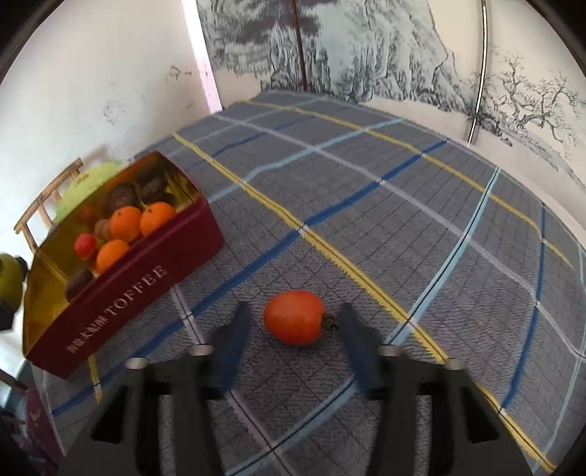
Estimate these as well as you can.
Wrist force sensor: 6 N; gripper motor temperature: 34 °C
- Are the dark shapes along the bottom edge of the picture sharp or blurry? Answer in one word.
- Blurry
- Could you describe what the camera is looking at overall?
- A small, round orange-red item sits on a grey cloth crossed by blue, yellow and pale lines. To the left is a dark red box with lettering on its side and several round items inside, and behind the cloth is a pale surface with dark tree-like drawings. Dark, blurry shapes reach in from the bottom of the view.
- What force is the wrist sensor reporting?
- The wrist force sensor reports 6 N.
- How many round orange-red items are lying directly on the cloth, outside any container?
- There is one lying directly on the cloth.
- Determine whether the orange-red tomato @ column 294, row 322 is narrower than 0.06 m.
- yep
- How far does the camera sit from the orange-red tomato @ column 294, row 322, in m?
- The depth is 0.109 m.
